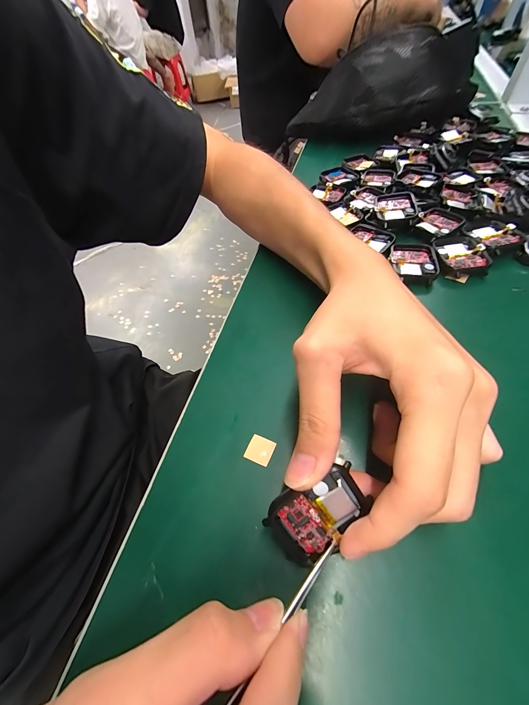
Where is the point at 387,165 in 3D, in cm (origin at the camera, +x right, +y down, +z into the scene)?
(15.4, -23.4, 34.5)

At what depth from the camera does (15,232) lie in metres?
0.190

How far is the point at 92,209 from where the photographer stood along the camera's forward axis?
238 millimetres

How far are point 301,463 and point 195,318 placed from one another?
1.213 metres

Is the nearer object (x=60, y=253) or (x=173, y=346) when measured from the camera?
(x=60, y=253)

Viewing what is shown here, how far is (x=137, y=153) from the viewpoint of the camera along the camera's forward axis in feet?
0.754

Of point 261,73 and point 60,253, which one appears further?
point 261,73

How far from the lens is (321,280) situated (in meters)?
0.201

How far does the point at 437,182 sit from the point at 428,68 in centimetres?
25.0

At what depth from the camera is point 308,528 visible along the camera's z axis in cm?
13.2

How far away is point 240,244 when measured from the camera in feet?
5.147

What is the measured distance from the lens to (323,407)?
0.130 meters

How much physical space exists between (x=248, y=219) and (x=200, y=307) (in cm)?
107.9

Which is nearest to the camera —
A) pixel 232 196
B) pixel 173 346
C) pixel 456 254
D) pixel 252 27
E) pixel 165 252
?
pixel 456 254

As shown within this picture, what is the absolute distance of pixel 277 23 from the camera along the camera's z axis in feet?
2.143

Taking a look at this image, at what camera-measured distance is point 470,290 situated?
0.760 feet

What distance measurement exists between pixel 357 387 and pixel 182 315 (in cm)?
123.1

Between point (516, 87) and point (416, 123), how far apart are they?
0.623ft

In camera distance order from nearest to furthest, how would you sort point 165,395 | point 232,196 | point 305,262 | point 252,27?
point 305,262, point 232,196, point 165,395, point 252,27

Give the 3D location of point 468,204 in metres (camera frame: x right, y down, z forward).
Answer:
(0.209, -0.152, 0.284)

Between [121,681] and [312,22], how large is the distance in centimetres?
91.5

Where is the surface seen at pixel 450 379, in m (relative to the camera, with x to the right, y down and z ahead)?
(0.071, 0.010, 0.106)

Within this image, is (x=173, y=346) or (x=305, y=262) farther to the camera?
(x=173, y=346)
